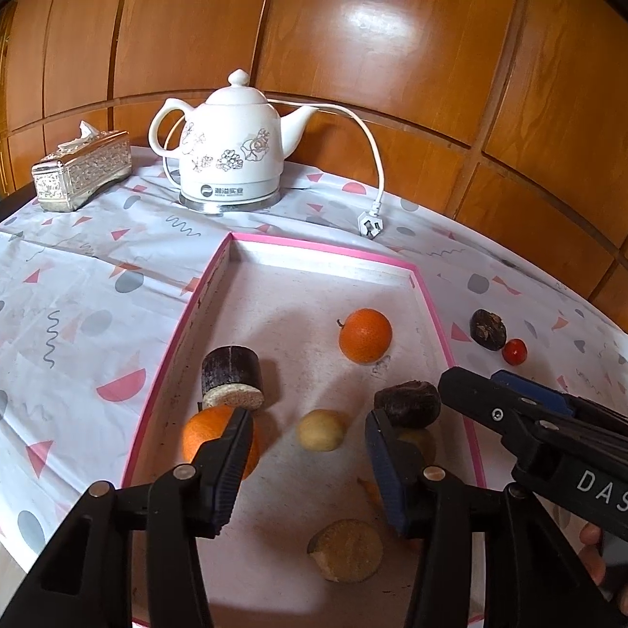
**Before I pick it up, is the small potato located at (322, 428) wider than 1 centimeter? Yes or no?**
Yes.

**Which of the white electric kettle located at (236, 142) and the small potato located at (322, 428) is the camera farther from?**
The white electric kettle.

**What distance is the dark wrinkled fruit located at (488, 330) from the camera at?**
25.7 centimeters.

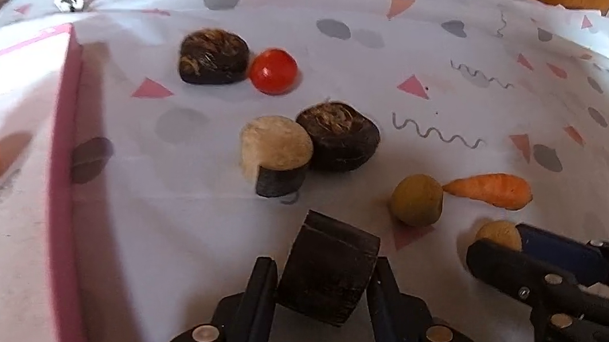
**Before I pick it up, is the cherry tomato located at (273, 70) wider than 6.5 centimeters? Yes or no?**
No.

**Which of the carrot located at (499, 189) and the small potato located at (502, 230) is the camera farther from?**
The carrot.

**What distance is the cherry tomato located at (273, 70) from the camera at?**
20.0 centimeters.

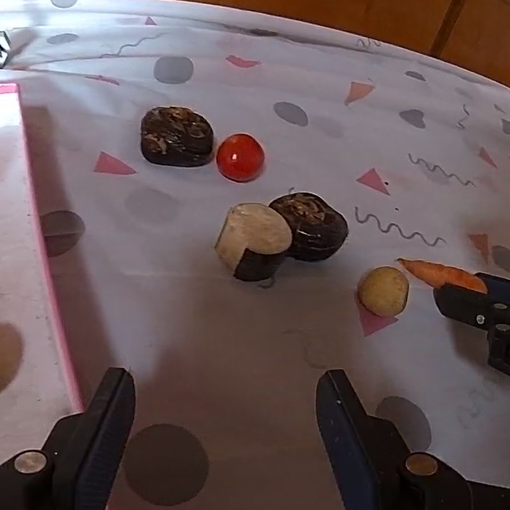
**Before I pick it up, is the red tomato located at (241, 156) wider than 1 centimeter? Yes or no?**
Yes.

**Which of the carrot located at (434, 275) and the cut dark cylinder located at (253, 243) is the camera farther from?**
The carrot.

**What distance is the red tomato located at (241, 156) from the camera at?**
24.9 centimeters.

